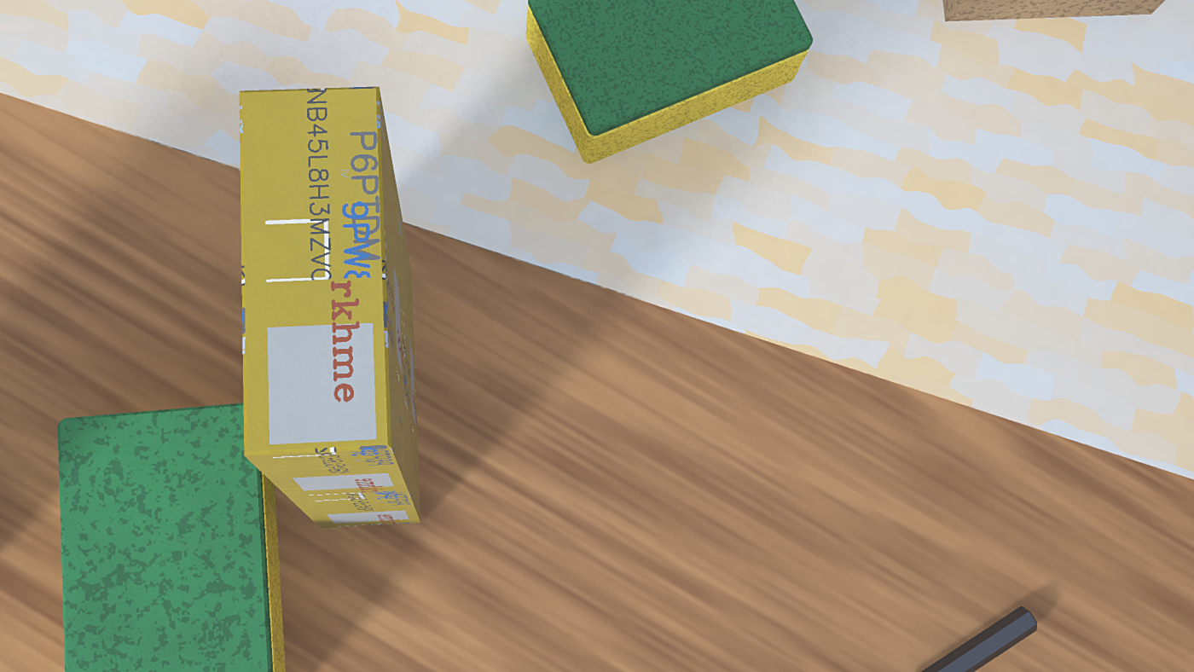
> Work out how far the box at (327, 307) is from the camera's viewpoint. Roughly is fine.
Around 38 cm
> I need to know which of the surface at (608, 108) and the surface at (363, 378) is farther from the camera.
The surface at (608, 108)
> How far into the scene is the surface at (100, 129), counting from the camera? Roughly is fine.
Around 57 cm
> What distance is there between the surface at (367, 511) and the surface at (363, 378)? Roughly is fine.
Around 14 cm
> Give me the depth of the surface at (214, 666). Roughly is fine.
Around 50 cm
